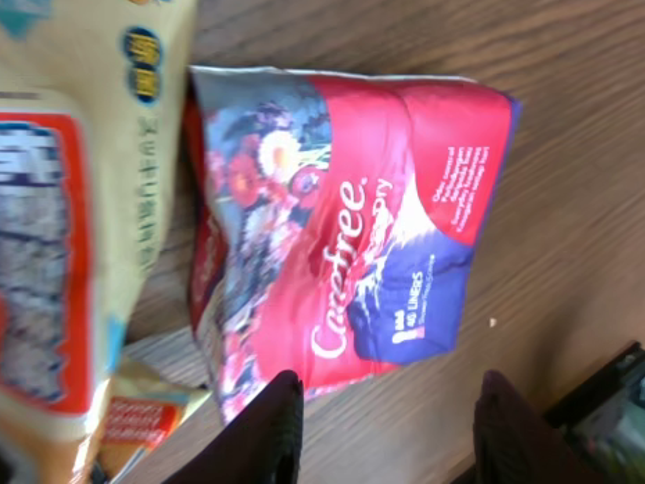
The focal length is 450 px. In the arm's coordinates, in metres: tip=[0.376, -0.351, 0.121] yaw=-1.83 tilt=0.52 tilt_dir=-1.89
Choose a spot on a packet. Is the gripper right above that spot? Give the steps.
Packet: pixel (348, 162)
Spot straight below the gripper: (277, 252)
Offset right in the image ≈ 0.027 m
Offset up in the image ≈ 0.027 m
Image right, in the arm's axes = (cos(yaw), sin(yaw)) = (cos(-1.83), sin(-1.83)) = (-0.256, -0.967)
Image up, in the arm's axes = (-sin(yaw), cos(yaw)) = (0.967, -0.256)
Move = offset right × image right + offset up × image up = 0.027 × (-0.256, -0.967) + 0.027 × (0.967, -0.256) = (0.019, -0.033) m
Target = tip + move = (0.376, -0.351) + (0.019, -0.033) = (0.395, -0.384) m
Distance to move = √(0.019² + (-0.033)²) = 0.038 m
Lined up (within 0.02 m)? 0.038 ≥ 0.02, so no
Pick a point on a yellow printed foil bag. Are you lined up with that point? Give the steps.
Yellow printed foil bag: pixel (63, 54)
Spot straight below the gripper: (277, 252)
Offset right in the image ≈ -0.043 m
Offset up in the image ≈ 0.062 m
Image right, in the arm's axes = (cos(yaw), sin(yaw)) = (cos(-1.83), sin(-1.83)) = (-0.256, -0.967)
Image up, in the arm's axes = (-sin(yaw), cos(yaw)) = (0.967, -0.256)
Move = offset right × image right + offset up × image up = -0.043 × (-0.256, -0.967) + 0.062 × (0.967, -0.256) = (0.071, 0.026) m
Target = tip + move = (0.376, -0.351) + (0.071, 0.026) = (0.447, -0.325) m
Distance to move = √(0.071² + 0.026²) = 0.076 m
Lined up (within 0.02 m)? 0.076 ≥ 0.02, so no
